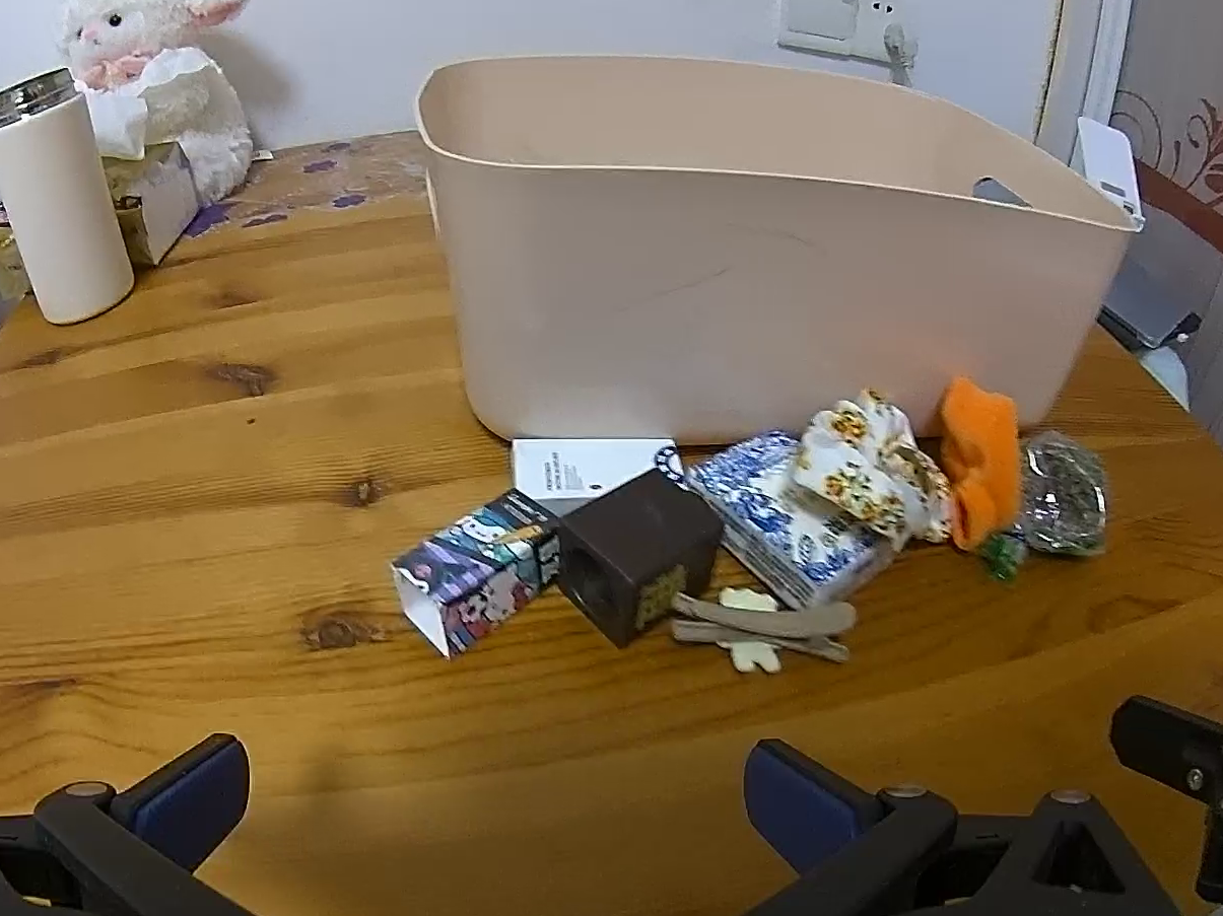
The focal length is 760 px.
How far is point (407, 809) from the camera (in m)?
0.192
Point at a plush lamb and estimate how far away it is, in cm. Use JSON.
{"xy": [134, 11], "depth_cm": 39.8}
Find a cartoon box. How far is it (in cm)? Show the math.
Position in the image: (484, 565)
Edges: (410, 620), (550, 514)
Size in pixels = √((550 − 410)² + (620 − 514)²) = 176 px
True size ≈ 5.3 cm
Depth = focal length × true size ÷ size in pixels = 760 × 5.3 ÷ 176 = 22.9 cm
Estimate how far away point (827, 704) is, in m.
0.208
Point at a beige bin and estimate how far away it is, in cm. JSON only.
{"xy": [687, 250], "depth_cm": 20.8}
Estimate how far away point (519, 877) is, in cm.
17.8
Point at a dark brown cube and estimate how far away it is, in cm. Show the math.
Position in the image: (641, 543)
Edges: (569, 598), (707, 504)
Size in pixels = √((707 − 569)² + (598 − 504)²) = 167 px
True size ≈ 5.0 cm
Depth = focal length × true size ÷ size in pixels = 760 × 5.0 ÷ 167 = 22.8 cm
